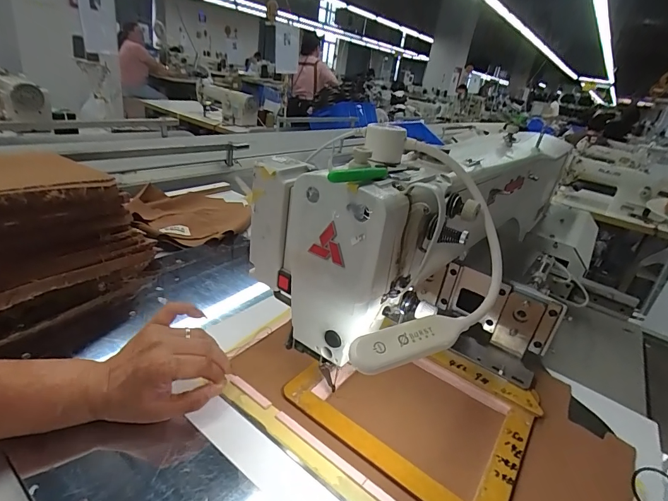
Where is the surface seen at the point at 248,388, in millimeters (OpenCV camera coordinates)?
(-95, 153, 417)

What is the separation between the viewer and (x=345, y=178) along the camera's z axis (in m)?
0.28

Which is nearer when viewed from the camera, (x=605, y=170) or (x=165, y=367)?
(x=165, y=367)

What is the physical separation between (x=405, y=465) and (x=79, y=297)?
0.47m

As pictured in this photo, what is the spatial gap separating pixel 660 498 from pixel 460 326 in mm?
282

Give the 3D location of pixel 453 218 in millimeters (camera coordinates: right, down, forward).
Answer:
(115, -31, 359)

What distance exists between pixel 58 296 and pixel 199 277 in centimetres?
18.7

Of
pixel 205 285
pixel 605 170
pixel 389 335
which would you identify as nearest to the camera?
pixel 389 335

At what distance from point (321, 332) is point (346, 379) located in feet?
0.39

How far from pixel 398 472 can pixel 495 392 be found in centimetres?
17.4

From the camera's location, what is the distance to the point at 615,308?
62.4cm

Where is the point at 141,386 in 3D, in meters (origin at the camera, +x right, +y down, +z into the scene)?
(-0.174, 0.123, 0.338)

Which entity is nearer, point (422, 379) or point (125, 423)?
point (125, 423)

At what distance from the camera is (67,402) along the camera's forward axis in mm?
327

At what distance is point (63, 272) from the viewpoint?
50.6 cm

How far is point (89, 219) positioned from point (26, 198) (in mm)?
82

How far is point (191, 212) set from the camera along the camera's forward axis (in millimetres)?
863

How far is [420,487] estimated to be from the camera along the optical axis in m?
0.34

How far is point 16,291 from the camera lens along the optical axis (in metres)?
0.46

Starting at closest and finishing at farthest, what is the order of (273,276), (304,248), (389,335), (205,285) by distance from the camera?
1. (389,335)
2. (304,248)
3. (273,276)
4. (205,285)

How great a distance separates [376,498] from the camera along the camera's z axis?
1.094ft

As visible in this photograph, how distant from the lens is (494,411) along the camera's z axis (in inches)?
17.17
